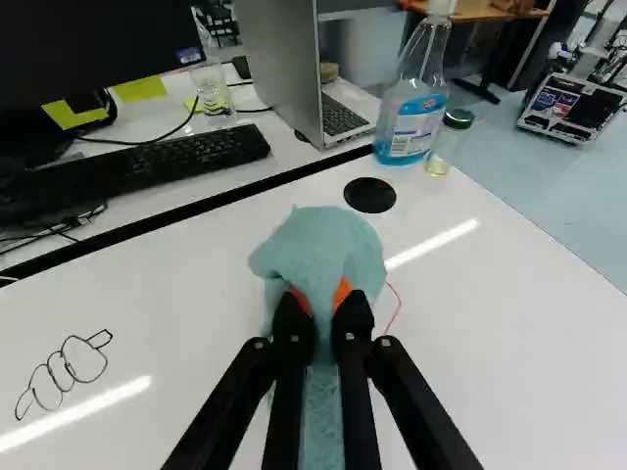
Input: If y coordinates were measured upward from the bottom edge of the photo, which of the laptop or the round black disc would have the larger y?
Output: the laptop
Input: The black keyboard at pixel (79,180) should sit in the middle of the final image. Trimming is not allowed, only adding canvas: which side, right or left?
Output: left
